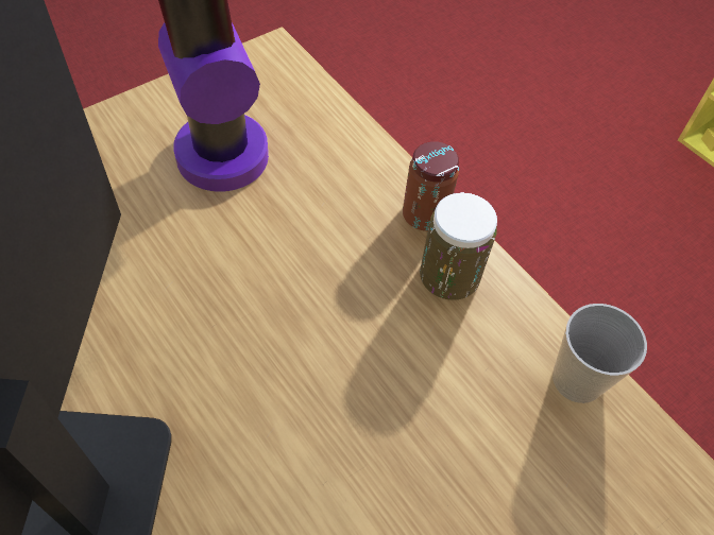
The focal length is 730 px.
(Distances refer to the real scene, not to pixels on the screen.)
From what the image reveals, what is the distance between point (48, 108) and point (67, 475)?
0.33 meters

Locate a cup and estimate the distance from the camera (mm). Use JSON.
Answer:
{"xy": [599, 348], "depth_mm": 898}

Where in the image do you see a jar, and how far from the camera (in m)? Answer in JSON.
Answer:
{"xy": [458, 245], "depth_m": 0.867}

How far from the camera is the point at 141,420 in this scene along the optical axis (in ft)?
2.78

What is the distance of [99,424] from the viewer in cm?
84.2

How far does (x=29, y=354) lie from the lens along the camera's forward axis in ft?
2.09

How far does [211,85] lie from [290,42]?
0.38 metres

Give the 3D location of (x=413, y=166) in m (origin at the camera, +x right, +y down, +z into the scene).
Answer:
(0.073, -0.131, 0.946)

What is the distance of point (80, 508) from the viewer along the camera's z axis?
2.355ft

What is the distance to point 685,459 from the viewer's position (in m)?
0.86

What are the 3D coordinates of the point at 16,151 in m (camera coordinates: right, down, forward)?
(-0.270, -0.092, 0.584)

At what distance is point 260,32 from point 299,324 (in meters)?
1.86

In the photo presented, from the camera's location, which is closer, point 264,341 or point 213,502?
point 213,502

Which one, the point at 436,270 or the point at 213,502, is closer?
the point at 213,502

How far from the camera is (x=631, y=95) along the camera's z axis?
2.46 m

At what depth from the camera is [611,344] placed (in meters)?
0.88

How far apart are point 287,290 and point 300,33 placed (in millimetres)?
1802

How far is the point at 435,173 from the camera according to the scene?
930 mm
